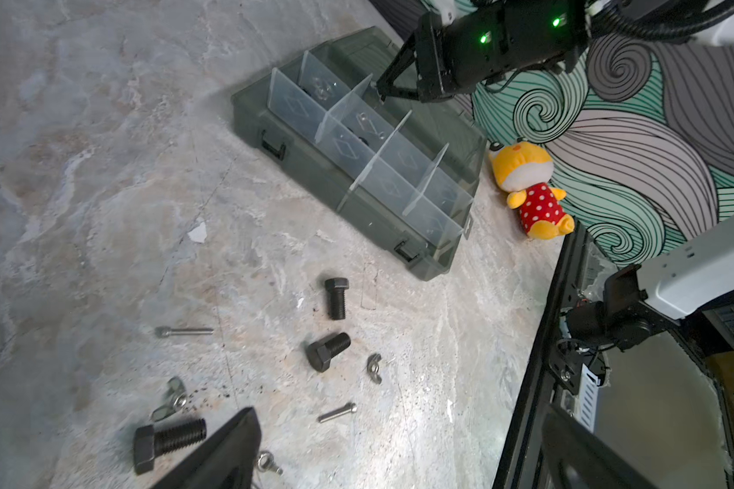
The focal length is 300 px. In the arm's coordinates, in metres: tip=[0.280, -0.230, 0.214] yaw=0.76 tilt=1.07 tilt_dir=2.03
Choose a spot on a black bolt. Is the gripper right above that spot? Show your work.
Black bolt: at (339, 283)
Spot straight below the gripper: (289, 424)
Offset right in the picture ≈ 0.025 m
Offset up in the picture ≈ 0.120 m
Picture right, in the arm's axes = (cos(yaw), sin(yaw)) = (cos(0.76), sin(0.76)) = (0.725, 0.689)
Picture up, in the arm's axes = (-sin(yaw), cos(yaw)) = (-0.689, 0.725)
Move = offset right · picture right + offset up · picture up = 0.025 · (0.725, 0.689) + 0.120 · (-0.689, 0.725) = (-0.065, 0.104) m
Target = tip + move = (0.280, -0.230) + (-0.065, 0.104) = (0.215, -0.126) m
Distance to move = √((-0.065)² + 0.104²) = 0.123 m
Lined up (within 0.02 m)? 0.123 ≥ 0.02, so no
